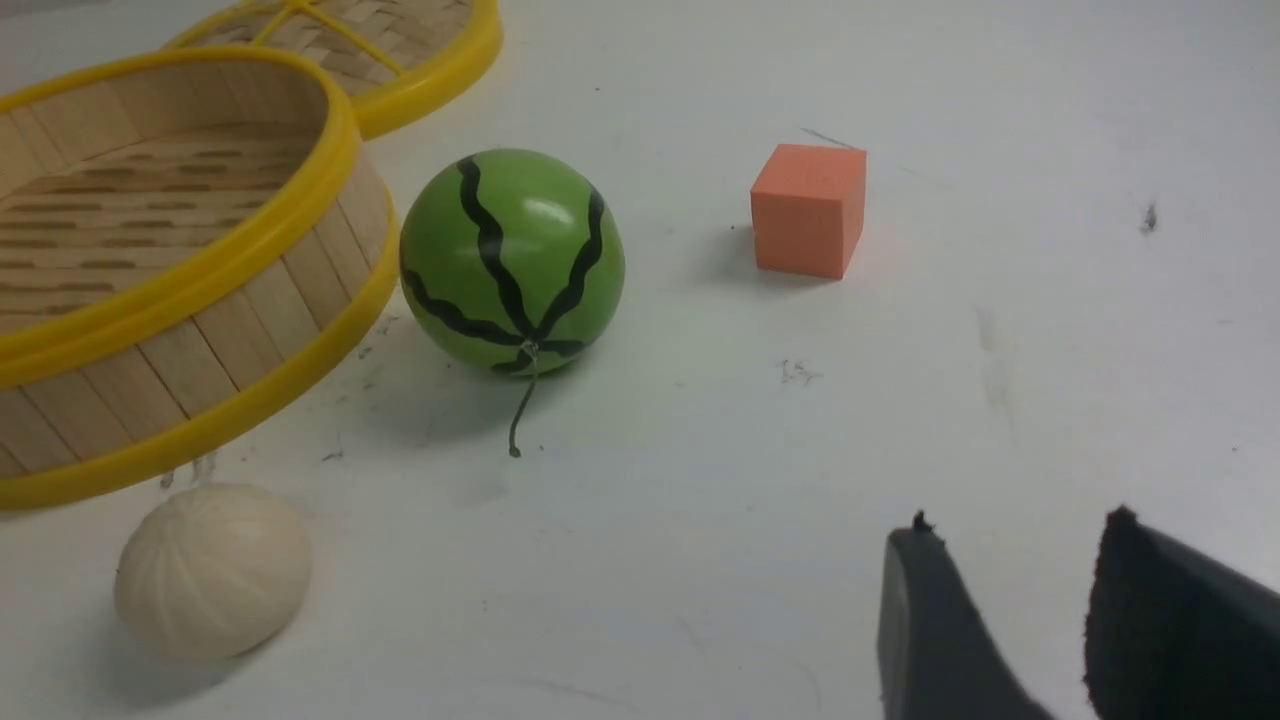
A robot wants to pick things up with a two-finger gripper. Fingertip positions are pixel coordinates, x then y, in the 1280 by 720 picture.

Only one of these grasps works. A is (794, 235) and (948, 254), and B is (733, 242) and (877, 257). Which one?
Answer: B

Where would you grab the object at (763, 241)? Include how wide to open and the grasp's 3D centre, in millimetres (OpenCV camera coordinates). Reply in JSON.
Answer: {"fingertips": [[742, 222], [887, 238]], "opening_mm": 58, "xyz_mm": [60, -57, 353]}

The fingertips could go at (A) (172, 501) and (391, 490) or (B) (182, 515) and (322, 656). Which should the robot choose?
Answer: B

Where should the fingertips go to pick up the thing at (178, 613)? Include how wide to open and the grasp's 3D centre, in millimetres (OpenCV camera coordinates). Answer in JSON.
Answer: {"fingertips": [[118, 685], [338, 506]], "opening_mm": 74, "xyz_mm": [-125, 63, 268]}

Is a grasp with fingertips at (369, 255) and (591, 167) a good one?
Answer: No

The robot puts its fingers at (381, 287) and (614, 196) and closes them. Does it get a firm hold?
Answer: Yes

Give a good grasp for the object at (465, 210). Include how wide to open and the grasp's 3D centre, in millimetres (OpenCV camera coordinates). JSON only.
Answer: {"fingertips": [[388, 266], [638, 256]], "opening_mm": 89, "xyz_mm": [-50, -39, 305]}

